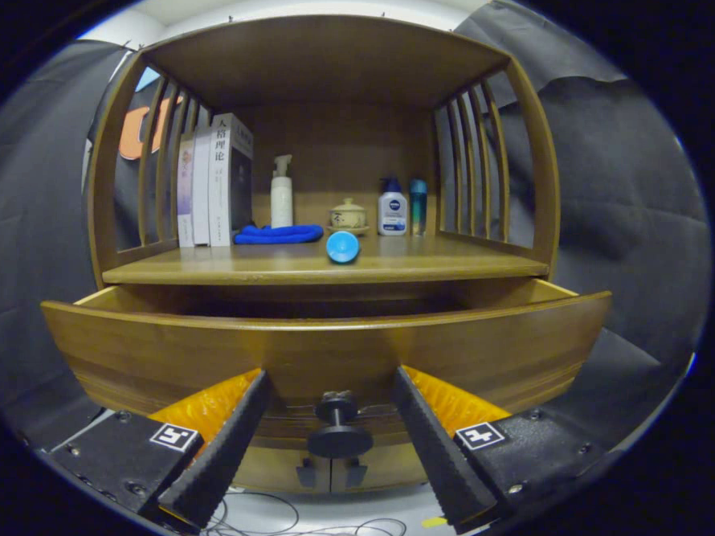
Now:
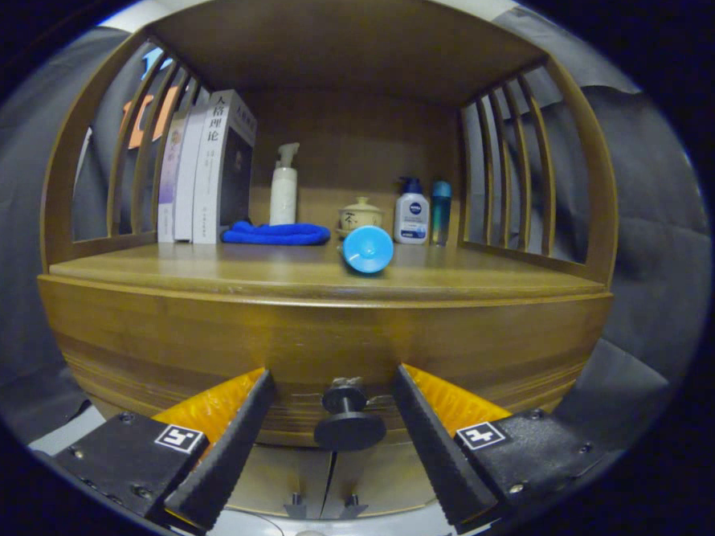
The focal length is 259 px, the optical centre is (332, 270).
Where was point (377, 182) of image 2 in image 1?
[362, 182]
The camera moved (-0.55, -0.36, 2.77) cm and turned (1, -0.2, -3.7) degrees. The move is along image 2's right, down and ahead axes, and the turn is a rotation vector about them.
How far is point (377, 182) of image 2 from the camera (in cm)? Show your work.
In image 1: (362, 182)
Lens distortion: too large to triangulate
Depth by eye: about 51.1 cm
